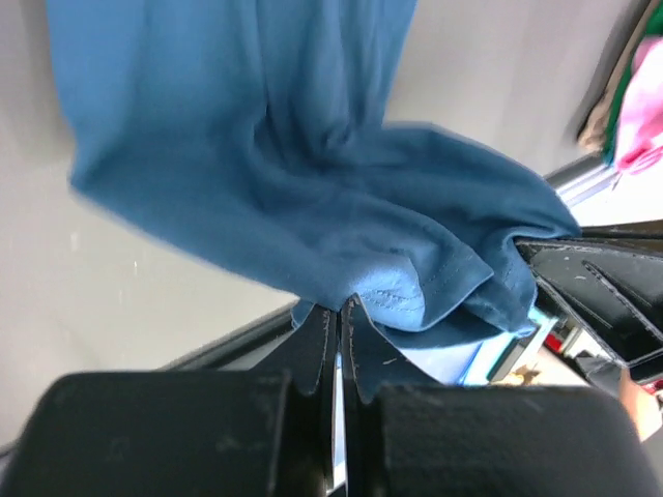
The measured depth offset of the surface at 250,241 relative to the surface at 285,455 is fourteen centimetres.
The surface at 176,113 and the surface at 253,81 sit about four centimetres from each other.
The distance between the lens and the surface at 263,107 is twenty-two centimetres.
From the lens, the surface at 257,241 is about eighteen centimetres away.
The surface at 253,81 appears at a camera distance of twenty-one centimetres.
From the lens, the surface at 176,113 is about twenty centimetres away.
